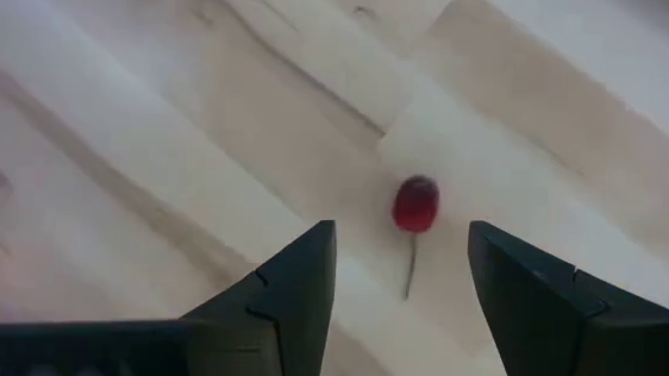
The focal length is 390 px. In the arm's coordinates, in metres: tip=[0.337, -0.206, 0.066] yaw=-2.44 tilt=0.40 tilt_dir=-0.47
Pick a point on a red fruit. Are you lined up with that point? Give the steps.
Red fruit: at (416, 206)
Going straight down, the gripper lands at: (423, 217)
Offset right in the image ≈ -0.003 m
Offset up in the image ≈ 0.005 m
Image right, in the arm's axes = (cos(yaw), sin(yaw)) = (cos(-2.44), sin(-2.44)) = (-0.764, -0.645)
Image up, in the arm's axes = (-sin(yaw), cos(yaw)) = (0.645, -0.764)
Move = offset right × image right + offset up × image up = -0.003 × (-0.764, -0.645) + 0.005 × (0.645, -0.764) = (0.006, -0.002) m
Goal = tip + move = (0.337, -0.206) + (0.006, -0.002) = (0.343, -0.208) m
Length of the move = √(0.006² + (-0.002)²) = 0.006 m
Lined up (within 0.02 m)? 0.006 < 0.02, so yes
